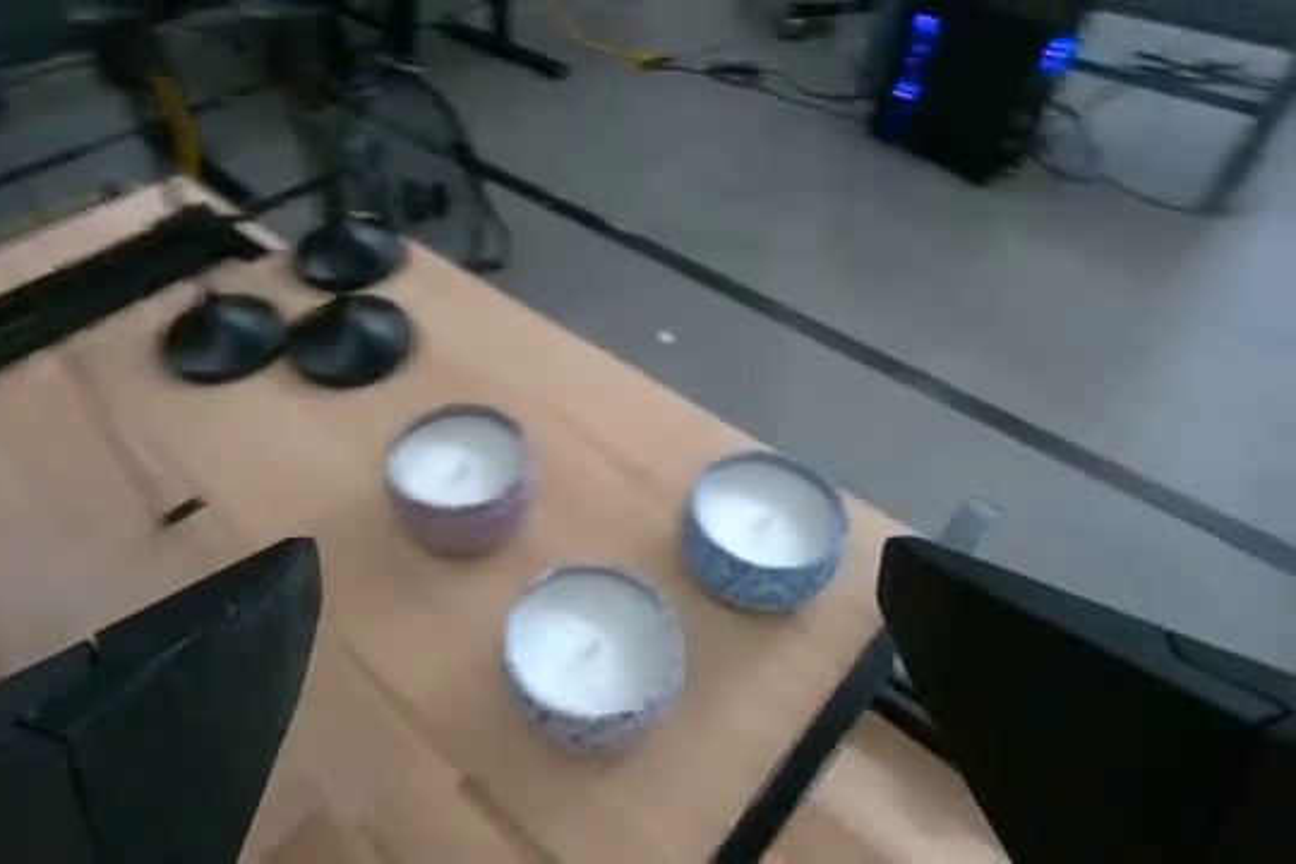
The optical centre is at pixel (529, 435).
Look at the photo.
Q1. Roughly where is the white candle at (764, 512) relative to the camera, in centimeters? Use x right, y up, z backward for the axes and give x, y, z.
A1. (8.4, -3.0, -29.8)

